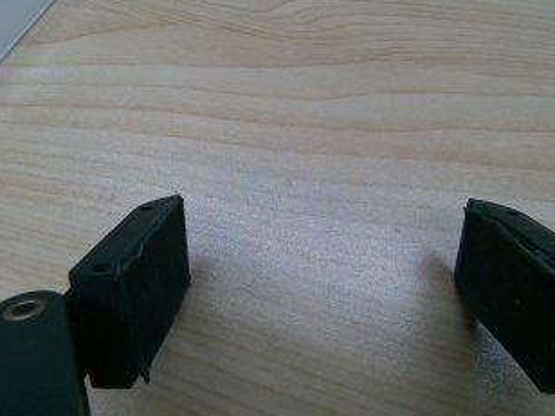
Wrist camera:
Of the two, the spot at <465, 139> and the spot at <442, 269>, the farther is the spot at <465, 139>.
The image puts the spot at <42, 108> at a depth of 136 mm.
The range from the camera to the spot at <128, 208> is 117 mm.
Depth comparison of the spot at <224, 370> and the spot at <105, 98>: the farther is the spot at <105, 98>.
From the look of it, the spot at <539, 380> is 66 mm from the camera.
